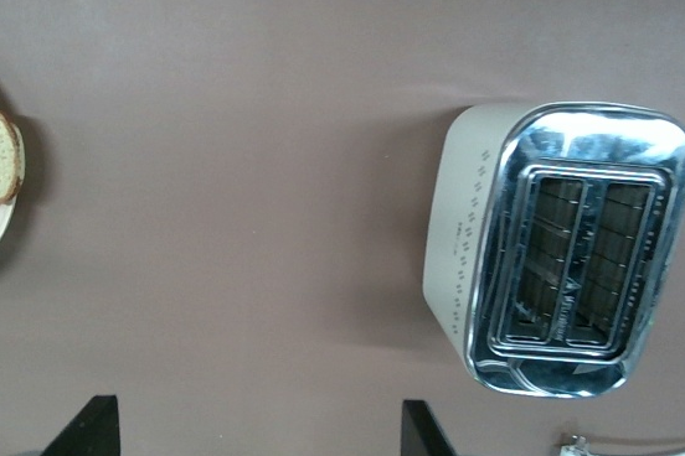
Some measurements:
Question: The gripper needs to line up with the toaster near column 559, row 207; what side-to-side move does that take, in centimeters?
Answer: 22.7 cm to the right

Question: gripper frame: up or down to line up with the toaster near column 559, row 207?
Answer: up

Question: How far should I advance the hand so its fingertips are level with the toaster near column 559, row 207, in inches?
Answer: roughly 9.1 in

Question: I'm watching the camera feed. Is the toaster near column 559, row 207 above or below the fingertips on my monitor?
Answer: above

